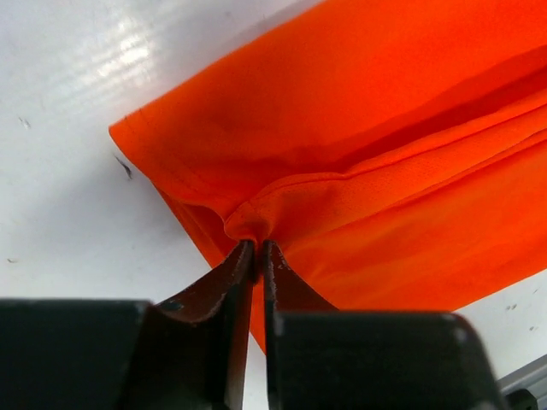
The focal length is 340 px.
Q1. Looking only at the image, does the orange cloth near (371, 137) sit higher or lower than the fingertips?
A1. The orange cloth near (371, 137) is higher in the image.

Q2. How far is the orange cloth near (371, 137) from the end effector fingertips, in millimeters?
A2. About 78mm from the orange cloth.

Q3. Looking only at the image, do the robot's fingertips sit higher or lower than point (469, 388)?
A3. In the image, the robot's fingertips appear higher than point (469, 388).

